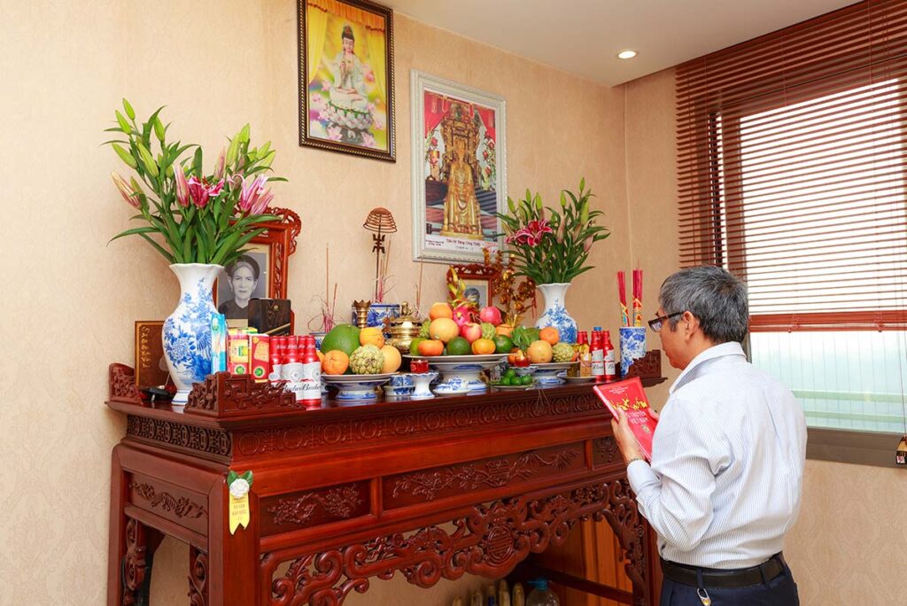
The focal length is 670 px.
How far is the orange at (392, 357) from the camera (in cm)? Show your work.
Opposite edges: (391, 345), (391, 373)
Real span ≈ 8.8 cm
Apparent span = 373 - 345 = 28 px
Distance = focal length * real span / apparent span = 670 * 8.8 / 28 = 210.6 cm
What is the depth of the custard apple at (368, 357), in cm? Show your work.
Opposite edges: (349, 359), (384, 359)
Real span ≈ 10.2 cm
Apparent span = 384 - 349 = 35 px
Distance = focal length * real span / apparent span = 670 * 10.2 / 35 = 195.3 cm
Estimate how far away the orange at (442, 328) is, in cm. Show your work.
Opposite edges: (428, 330), (459, 330)
Real span ≈ 10.1 cm
Apparent span = 459 - 428 = 31 px
Distance = focal length * real span / apparent span = 670 * 10.1 / 31 = 218.3 cm
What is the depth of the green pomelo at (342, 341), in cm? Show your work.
Opposite edges: (321, 344), (360, 344)
Real span ≈ 12.0 cm
Apparent span = 360 - 321 = 39 px
Distance = focal length * real span / apparent span = 670 * 12.0 / 39 = 206.2 cm
